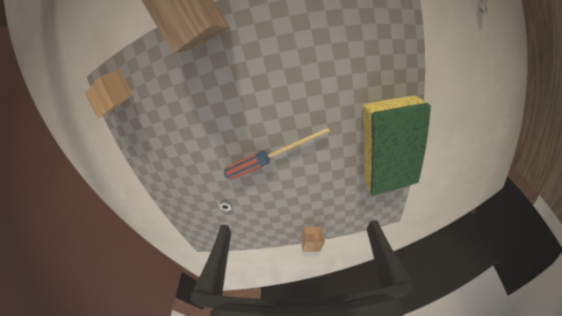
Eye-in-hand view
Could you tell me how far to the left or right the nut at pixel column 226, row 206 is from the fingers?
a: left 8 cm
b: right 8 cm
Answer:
a
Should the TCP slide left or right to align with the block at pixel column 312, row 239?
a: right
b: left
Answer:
a
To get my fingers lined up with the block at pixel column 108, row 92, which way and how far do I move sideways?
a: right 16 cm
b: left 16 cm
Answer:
b
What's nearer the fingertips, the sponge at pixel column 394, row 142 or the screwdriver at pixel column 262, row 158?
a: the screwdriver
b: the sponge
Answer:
a
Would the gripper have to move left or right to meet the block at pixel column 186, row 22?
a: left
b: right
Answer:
a
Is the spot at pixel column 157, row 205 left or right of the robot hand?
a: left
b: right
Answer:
a
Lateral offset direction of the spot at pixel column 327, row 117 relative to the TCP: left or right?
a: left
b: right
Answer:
b
